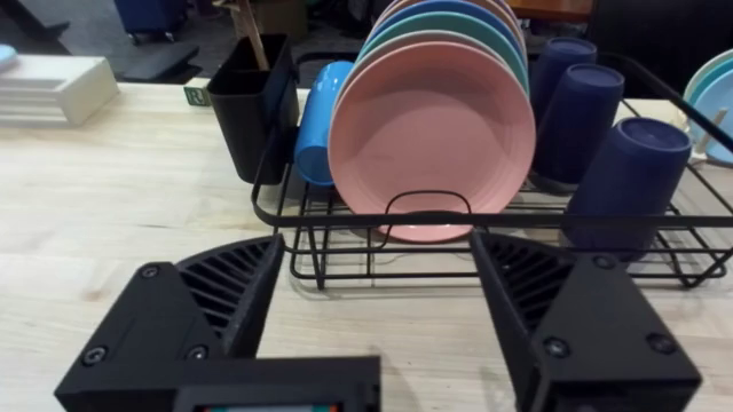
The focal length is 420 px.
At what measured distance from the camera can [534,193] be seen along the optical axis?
44.7 centimetres

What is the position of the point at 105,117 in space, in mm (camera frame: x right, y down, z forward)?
(-367, -115, 579)

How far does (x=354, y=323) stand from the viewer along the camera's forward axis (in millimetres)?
328

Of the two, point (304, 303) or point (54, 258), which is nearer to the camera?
point (304, 303)

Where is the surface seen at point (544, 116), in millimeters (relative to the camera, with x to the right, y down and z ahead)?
(175, -85, 424)

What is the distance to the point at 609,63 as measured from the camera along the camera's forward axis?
1.231m

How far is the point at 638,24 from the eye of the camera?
113.4 cm

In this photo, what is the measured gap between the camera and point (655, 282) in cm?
35.8

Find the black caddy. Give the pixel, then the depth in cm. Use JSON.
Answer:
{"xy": [249, 111], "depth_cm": 35.1}

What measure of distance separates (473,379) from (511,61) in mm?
262

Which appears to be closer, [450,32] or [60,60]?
[450,32]

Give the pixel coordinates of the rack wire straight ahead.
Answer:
(343, 258)

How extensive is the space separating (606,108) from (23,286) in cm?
53.3

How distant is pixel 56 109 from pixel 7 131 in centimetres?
7.3

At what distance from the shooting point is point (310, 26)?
132.24 inches

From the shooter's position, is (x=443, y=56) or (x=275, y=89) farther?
(x=275, y=89)

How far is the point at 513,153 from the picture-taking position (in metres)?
0.361

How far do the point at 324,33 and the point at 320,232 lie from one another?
3.146 meters

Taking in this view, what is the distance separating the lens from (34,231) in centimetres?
40.7
